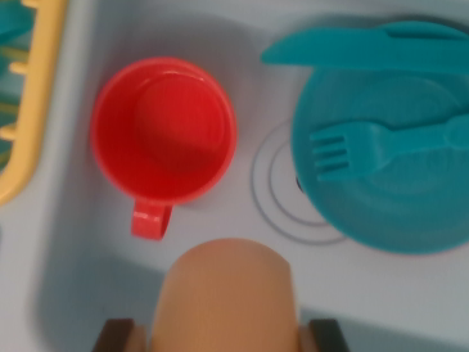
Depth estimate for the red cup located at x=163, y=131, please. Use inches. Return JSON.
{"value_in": 13.8}

